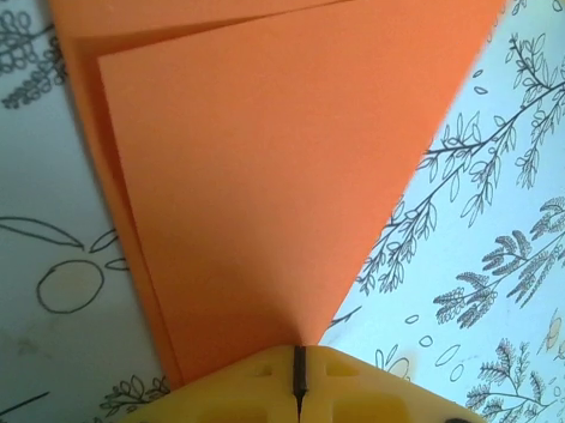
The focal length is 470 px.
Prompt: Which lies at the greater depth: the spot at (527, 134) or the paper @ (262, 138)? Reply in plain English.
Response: That's the spot at (527, 134).

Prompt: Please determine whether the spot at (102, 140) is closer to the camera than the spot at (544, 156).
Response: Yes.

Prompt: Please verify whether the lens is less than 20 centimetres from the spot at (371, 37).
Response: Yes.

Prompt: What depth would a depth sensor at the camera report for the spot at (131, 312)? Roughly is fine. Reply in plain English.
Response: Its depth is about 7 centimetres.

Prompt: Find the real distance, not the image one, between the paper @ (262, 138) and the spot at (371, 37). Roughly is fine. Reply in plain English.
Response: Around 3 centimetres.

